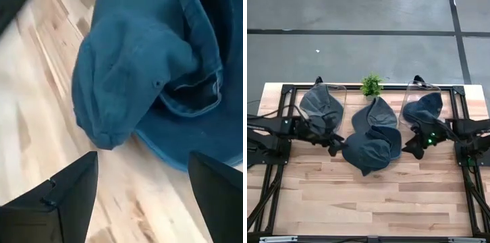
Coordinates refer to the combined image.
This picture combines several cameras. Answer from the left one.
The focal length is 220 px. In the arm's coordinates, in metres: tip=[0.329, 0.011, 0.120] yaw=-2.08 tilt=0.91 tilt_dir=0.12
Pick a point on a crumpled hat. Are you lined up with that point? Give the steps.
Crumpled hat: pixel (176, 75)
Going straight down, the gripper lands at: (218, 178)
Offset right in the picture ≈ -0.011 m
Offset up in the picture ≈ 0.088 m
Picture right, in the arm's axes = (cos(yaw), sin(yaw)) = (cos(-2.08), sin(-2.08)) = (-0.487, -0.873)
Picture up, in the arm's axes = (-sin(yaw), cos(yaw)) = (0.873, -0.487)
Move = offset right * picture right + offset up * picture up = -0.011 * (-0.487, -0.873) + 0.088 * (0.873, -0.487) = (0.082, -0.033) m
Target = tip + move = (0.329, 0.011) + (0.082, -0.033) = (0.411, -0.022) m
Distance to move = sqrt(0.082^2 + (-0.033)^2) = 0.088 m
Lined up (within 0.02 m)? 0.088 >= 0.02, so no
